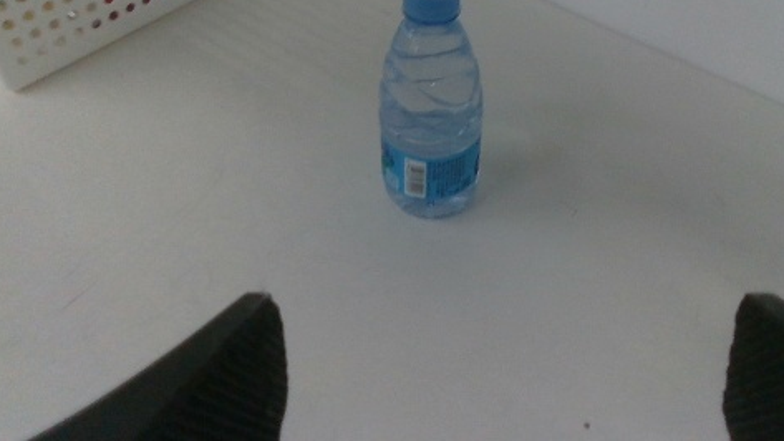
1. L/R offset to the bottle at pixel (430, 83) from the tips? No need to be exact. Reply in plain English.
It comes to 30 mm to the left.
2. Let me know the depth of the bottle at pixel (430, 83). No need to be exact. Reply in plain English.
Approximately 424 mm.
